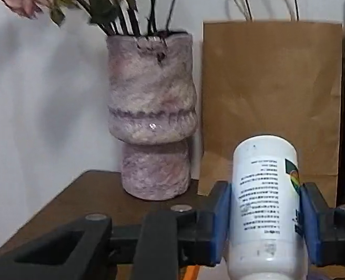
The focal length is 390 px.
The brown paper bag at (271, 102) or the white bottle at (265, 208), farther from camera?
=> the brown paper bag
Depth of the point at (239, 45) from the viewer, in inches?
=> roughly 21.6in
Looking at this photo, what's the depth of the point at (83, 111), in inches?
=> roughly 28.2in
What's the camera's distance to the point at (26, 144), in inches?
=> roughly 30.8in
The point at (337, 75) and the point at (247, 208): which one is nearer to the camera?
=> the point at (247, 208)
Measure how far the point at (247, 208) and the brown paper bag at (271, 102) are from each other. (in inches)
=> roughly 16.8in
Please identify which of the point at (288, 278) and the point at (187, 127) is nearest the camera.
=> the point at (288, 278)
